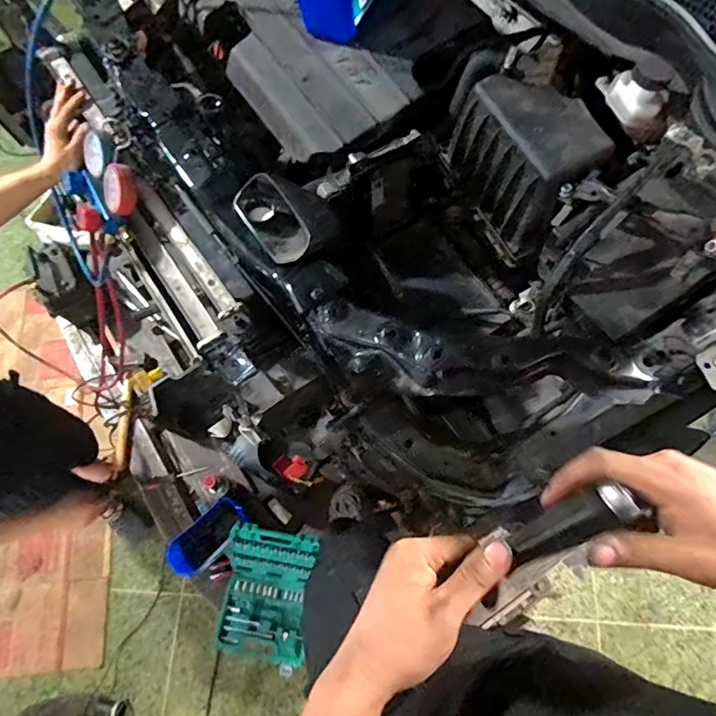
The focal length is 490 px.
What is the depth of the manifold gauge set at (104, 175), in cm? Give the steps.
Edges: (104, 133), (104, 231)
Actual size ~ 16.1 cm
Size in pixels = 231 - 133 = 98 px
Distance = focal length * actual size / size in pixels = 490 * 16.1 / 98 = 80.5 cm
